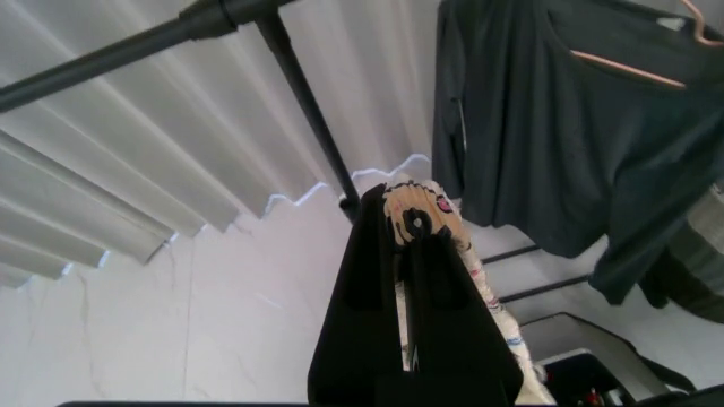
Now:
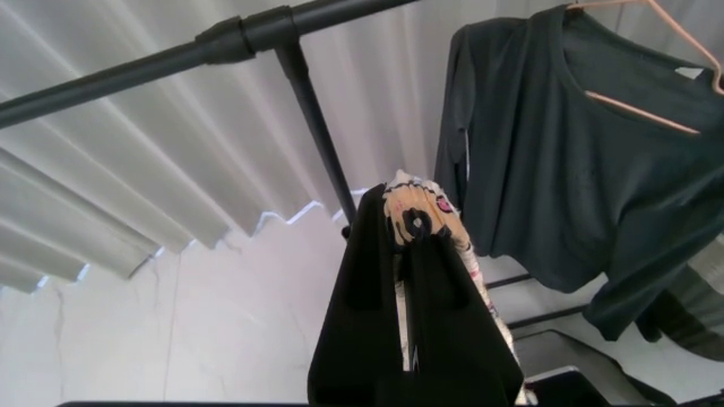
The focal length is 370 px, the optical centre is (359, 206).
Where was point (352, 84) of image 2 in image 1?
[351, 62]
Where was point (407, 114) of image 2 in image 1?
[408, 90]
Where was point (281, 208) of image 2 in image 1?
[288, 190]
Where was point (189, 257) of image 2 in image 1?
[203, 241]
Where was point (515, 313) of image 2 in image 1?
[523, 284]
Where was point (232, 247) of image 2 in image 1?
[243, 230]
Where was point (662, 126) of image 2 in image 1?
[648, 81]
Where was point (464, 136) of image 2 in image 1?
[458, 106]
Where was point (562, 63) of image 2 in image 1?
[546, 23]
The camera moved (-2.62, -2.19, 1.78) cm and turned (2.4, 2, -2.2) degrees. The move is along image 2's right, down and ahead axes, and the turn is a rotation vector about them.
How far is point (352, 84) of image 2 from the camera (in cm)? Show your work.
In image 1: (351, 62)
Lens distortion: small
Without the rotation = (351, 62) rotated by (-2.4, -2, 2.2) degrees = (343, 79)
Shift in x = 343 − 352 = -9 px, too small to triangulate
Depth by eye ≈ 109.1 cm
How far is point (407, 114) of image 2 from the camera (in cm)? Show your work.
In image 1: (408, 90)
Lens distortion: small
Without the rotation = (408, 90) rotated by (-2.4, -2, 2.2) degrees = (398, 109)
Shift in x = 398 − 407 = -9 px, too small to triangulate
Depth by eye ≈ 123.9 cm
